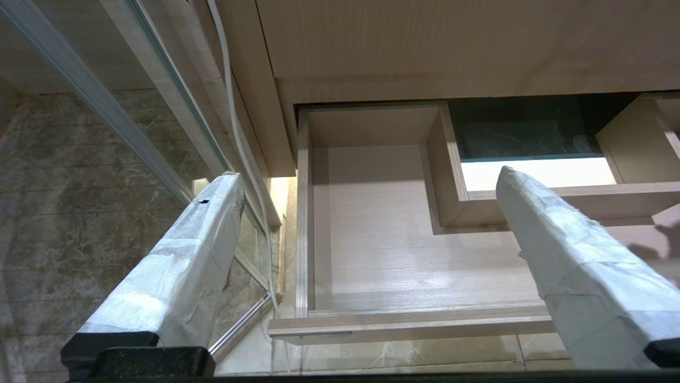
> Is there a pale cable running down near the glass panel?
Yes, a pale cable hangs down beside the glass panel.
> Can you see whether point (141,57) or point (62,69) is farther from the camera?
point (141,57)
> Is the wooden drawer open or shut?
Open and empty
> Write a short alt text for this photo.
A gripper with two white-wrapped fingers hovers over a light wood drawer beside a glass panel.
